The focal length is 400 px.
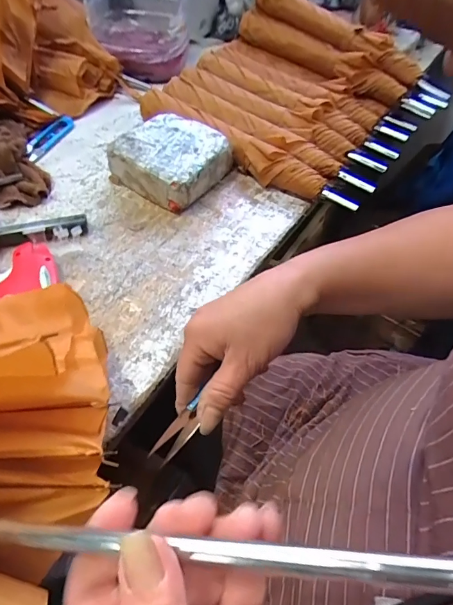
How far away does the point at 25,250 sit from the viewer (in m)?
0.428

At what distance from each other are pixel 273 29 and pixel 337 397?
59.3cm

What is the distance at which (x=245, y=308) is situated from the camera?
28.2cm

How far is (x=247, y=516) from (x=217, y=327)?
14.4cm

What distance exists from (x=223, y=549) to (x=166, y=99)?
1.889 feet

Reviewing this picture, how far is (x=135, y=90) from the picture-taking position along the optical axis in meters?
0.640

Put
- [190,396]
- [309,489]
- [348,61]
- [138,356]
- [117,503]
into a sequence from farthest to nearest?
1. [348,61]
2. [138,356]
3. [190,396]
4. [309,489]
5. [117,503]

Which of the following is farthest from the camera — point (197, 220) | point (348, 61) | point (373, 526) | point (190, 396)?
point (348, 61)

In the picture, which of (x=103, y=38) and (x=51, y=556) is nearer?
(x=51, y=556)

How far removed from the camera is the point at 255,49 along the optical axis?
674 mm

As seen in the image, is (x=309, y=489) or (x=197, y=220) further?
(x=197, y=220)

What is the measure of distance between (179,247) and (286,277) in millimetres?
210

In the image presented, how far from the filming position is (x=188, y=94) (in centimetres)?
58.4

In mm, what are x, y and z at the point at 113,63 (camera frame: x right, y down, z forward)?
(-174, -366, 619)

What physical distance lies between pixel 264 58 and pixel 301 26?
72mm

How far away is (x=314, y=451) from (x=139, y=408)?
16.3 cm

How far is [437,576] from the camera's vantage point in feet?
0.395

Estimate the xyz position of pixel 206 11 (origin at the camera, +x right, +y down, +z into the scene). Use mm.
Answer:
(-35, -498, 693)

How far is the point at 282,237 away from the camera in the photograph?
0.496 metres

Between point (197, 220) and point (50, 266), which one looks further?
point (197, 220)

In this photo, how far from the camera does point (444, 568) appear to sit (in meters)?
0.121

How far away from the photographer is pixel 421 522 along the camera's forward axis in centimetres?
17.8

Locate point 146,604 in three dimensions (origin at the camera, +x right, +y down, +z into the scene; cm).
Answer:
(-2.6, 9.9, 13.2)
